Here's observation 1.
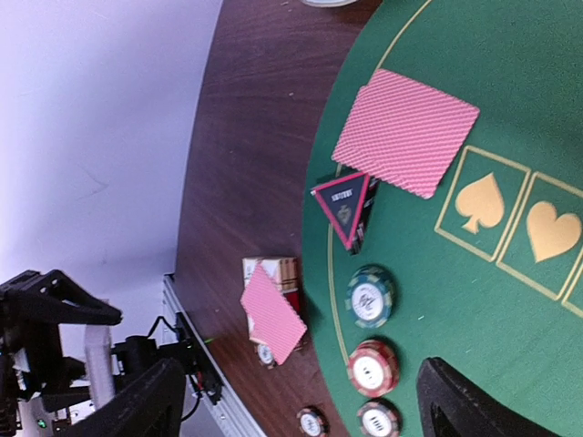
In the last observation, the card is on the right.
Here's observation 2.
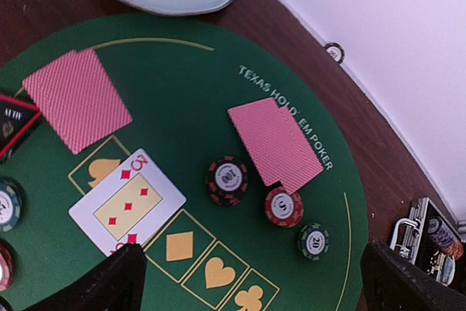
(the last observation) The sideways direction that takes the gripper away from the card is right.
